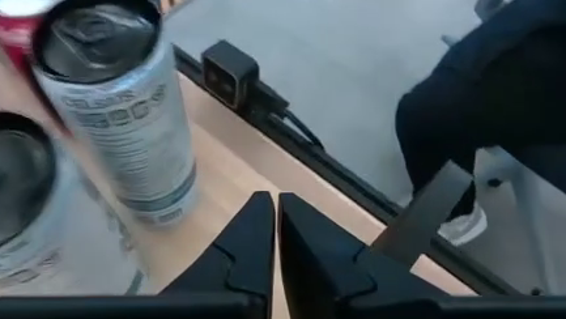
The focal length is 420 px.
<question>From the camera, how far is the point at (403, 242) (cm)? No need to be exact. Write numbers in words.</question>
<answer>Sixteen centimetres</answer>
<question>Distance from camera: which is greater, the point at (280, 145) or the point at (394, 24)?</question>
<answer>The point at (394, 24)</answer>
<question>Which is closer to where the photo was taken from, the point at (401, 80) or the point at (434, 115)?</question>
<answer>The point at (434, 115)</answer>
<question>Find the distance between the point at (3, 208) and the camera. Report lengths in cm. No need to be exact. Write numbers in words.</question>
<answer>Thirteen centimetres</answer>
